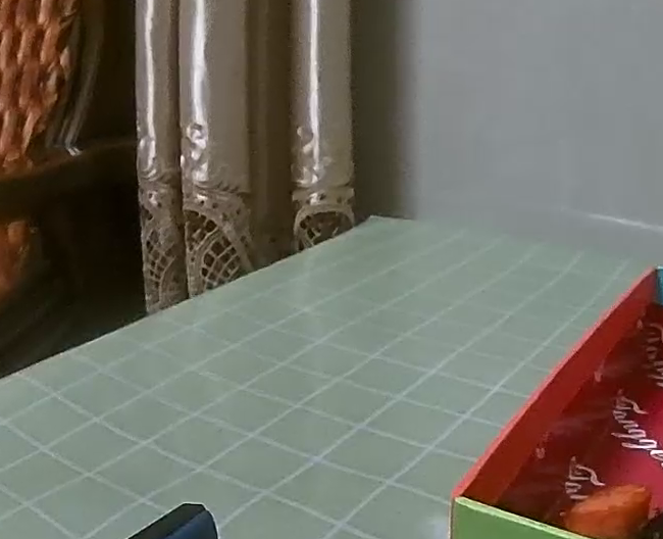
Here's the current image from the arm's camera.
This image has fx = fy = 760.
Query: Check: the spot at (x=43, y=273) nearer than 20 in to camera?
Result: Nope
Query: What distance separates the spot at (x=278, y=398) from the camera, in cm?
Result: Roughly 38.3 cm
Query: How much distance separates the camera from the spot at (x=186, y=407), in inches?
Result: Roughly 14.9 in
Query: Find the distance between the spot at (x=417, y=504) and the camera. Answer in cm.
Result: Roughly 29.3 cm
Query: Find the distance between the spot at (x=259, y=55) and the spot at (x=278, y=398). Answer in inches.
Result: Roughly 17.2 in
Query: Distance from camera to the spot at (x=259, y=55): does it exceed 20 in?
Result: Yep
